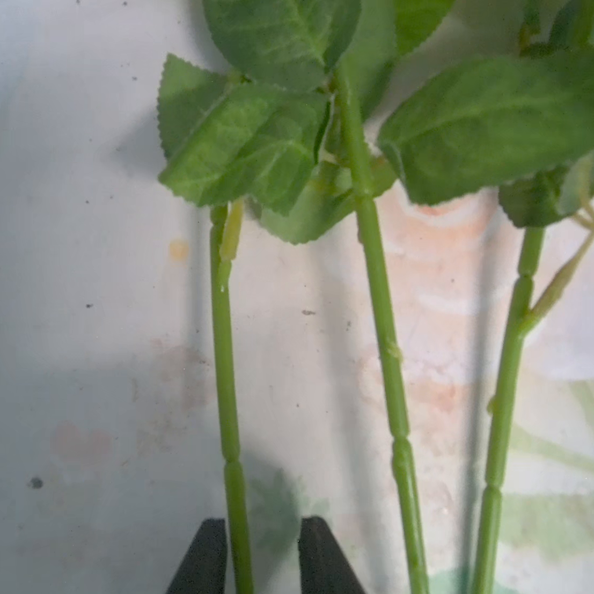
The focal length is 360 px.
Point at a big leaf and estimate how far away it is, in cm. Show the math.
Location: (249, 151)
Edges: (188, 138), (315, 158)
Span in pixels = sqrt((315 - 188)^2 + (158 - 138)^2) = 129 px
Actual span ≈ 2.9 cm
Depth = focal length * actual span / span in pixels = 360 * 2.9 / 129 = 8.1 cm
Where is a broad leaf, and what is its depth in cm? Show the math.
Location: (281, 21)
Edges: (211, 32), (354, 32)
Span in pixels = 354 - 211 = 143 px
Actual span ≈ 3.7 cm
Depth = focal length * actual span / span in pixels = 360 * 3.7 / 143 = 9.3 cm
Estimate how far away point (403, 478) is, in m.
0.102
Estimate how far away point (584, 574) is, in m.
0.105
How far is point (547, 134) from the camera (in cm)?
6.6
